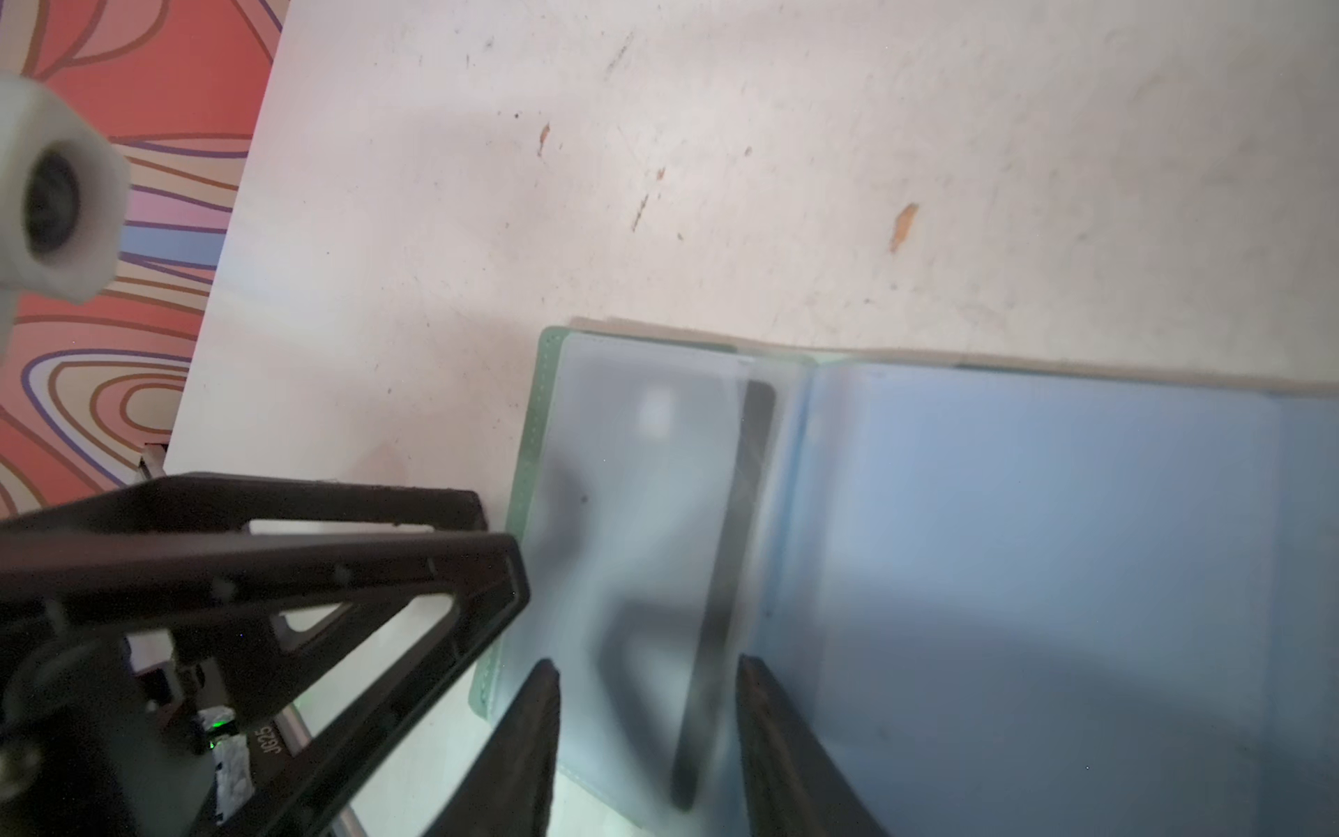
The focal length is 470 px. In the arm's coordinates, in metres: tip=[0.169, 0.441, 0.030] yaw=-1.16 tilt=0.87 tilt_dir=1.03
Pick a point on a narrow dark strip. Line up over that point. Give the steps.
Narrow dark strip: pixel (731, 566)
Going straight down, the gripper lands at: (662, 671)
Offset right in the picture ≈ 0.017 m
Offset up in the picture ≈ 0.022 m
Picture right, in the arm's axes = (cos(yaw), sin(yaw)) = (cos(-1.16), sin(-1.16)) = (0.399, -0.917)
Picture up, in the arm's axes = (-sin(yaw), cos(yaw)) = (0.917, 0.399)
Move = offset right × picture right + offset up × picture up = 0.017 × (0.399, -0.917) + 0.022 × (0.917, 0.399) = (0.027, -0.007) m
Goal = tip + move = (0.169, 0.441) + (0.027, -0.007) = (0.196, 0.434) m
Distance to move = √(0.027² + (-0.007)²) = 0.028 m
Lined up before the move (within 0.02 m)? 0.028 ≥ 0.02, so no
